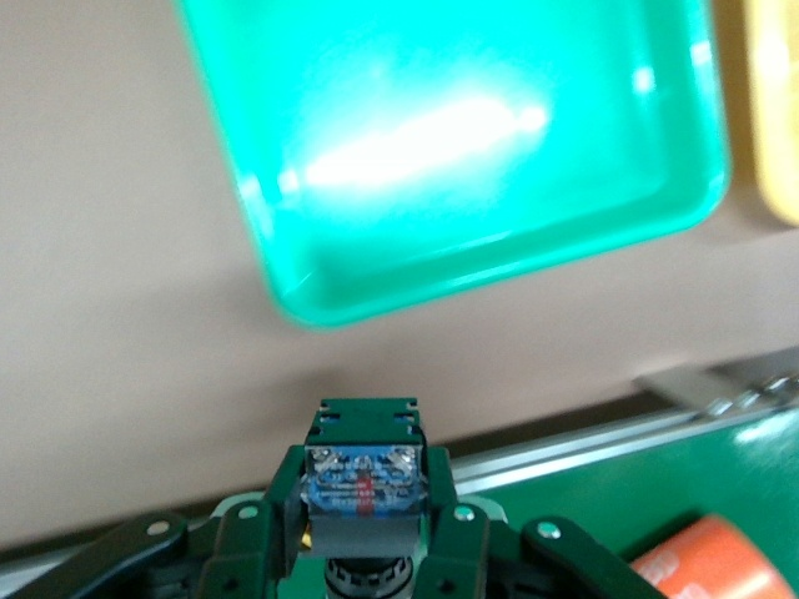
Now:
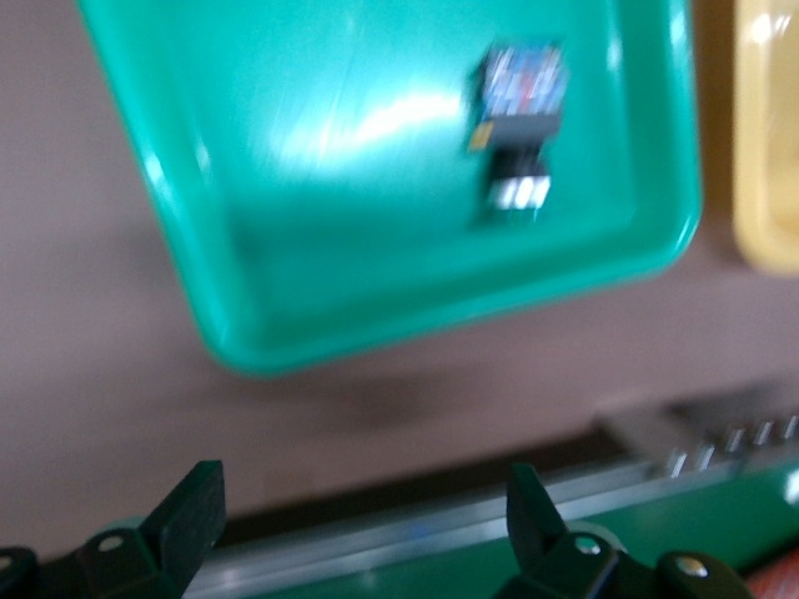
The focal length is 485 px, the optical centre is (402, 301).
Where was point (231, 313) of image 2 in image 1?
[299, 276]
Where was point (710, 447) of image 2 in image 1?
[755, 393]
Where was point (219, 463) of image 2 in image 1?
on the gripper
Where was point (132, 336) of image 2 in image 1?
[209, 302]
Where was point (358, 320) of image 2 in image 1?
[414, 281]
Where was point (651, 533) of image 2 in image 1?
[701, 473]
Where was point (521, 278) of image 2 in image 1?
[562, 240]
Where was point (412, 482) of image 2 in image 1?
[464, 444]
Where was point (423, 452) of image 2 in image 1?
[474, 413]
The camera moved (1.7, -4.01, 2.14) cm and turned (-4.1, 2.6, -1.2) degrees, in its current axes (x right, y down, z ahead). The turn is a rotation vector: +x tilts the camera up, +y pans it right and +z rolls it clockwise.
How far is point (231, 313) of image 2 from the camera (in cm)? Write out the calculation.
In image 1: (299, 276)
Lens distortion: small
Without the rotation = (299, 276) rotated by (4.1, -2.6, 1.2) degrees = (276, 238)
Shift in y = 238 - 313 = -75 px
Pixels from centre = 238 - 301 = -63 px
Depth = (focal length · move down - pixels from centre · move ahead) / shift = (485 · (-4.01) - (-63) · 2.14) / (-75) = (-1944.85 - (-134.82)) / (-75) = -1810.03 / (-75) = 24.1 cm
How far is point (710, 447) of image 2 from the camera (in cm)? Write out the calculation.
In image 1: (755, 393)
Lens distortion: small
Without the rotation = (755, 393) rotated by (4.1, -2.6, 1.2) degrees = (717, 362)
Shift in y = 362 - 447 = -85 px
Pixels from centre = 362 - 301 = 61 px
Depth = (focal length · move down - pixels from centre · move ahead) / shift = (485 · (-4.01) - 61 · 2.14) / (-85) = (-1944.85 - 130.54) / (-85) = -2075.39 / (-85) = 24.4 cm
